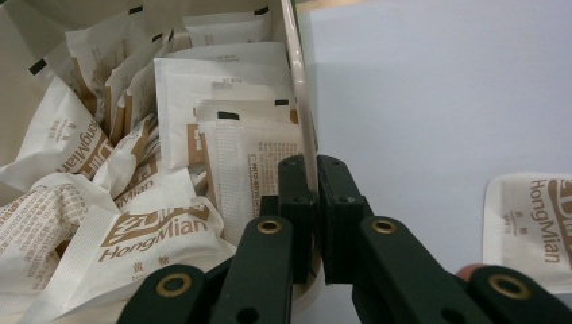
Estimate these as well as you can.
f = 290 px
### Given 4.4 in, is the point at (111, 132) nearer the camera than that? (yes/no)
No

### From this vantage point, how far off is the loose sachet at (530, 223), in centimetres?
It's about 12.8 cm away.

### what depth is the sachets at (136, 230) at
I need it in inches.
It's about 3.5 in away.

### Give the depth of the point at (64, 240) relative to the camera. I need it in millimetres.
104 mm.

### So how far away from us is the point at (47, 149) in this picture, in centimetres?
Roughly 12.8 cm.

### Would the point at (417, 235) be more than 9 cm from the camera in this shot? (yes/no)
Yes

